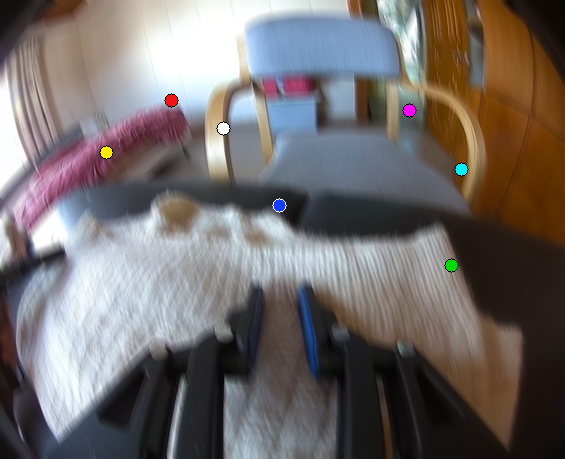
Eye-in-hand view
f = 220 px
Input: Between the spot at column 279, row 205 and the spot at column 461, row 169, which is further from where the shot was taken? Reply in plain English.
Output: The spot at column 461, row 169 sits farther back.
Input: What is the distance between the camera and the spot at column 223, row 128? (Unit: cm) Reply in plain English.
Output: I'd estimate 30 cm.
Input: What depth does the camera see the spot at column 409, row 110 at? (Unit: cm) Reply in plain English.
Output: 218 cm.
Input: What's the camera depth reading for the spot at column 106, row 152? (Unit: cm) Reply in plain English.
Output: Roughly 96 cm from the viewpoint.
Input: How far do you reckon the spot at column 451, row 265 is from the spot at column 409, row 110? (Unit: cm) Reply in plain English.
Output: Around 315 cm.
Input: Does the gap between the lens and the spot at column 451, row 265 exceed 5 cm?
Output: yes
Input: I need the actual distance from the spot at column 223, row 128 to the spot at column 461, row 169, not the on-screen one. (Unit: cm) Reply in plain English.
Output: roughly 141 cm
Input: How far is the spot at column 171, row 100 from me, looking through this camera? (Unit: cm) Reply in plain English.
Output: It's roughly 211 cm from the lens.
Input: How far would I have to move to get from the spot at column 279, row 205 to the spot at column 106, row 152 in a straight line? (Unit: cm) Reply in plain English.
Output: I'd say 139 cm.
